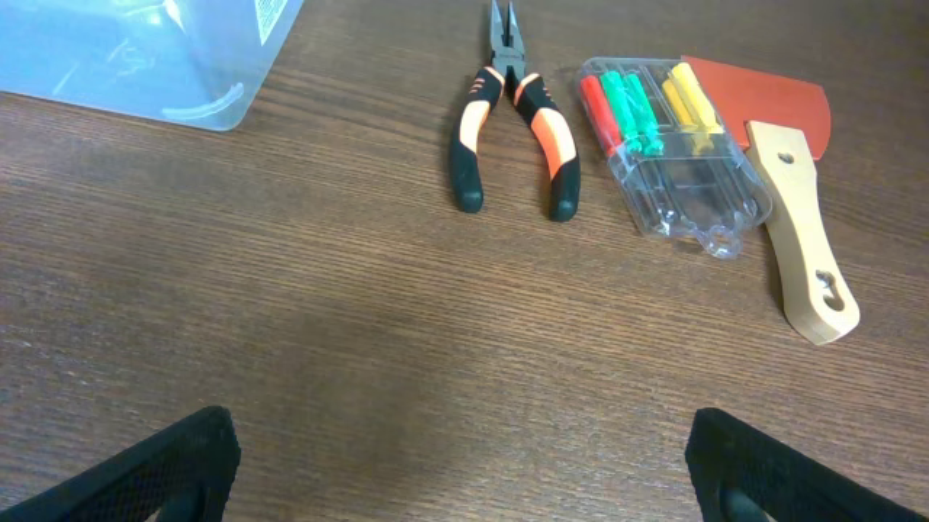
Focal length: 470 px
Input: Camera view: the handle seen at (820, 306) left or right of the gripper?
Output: right
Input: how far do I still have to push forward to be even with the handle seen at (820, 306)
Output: 0.113 metres
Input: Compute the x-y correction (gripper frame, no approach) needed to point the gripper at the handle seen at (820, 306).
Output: 0.163 metres right / 0.036 metres down
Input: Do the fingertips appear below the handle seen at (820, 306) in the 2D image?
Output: yes
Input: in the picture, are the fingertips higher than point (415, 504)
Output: yes
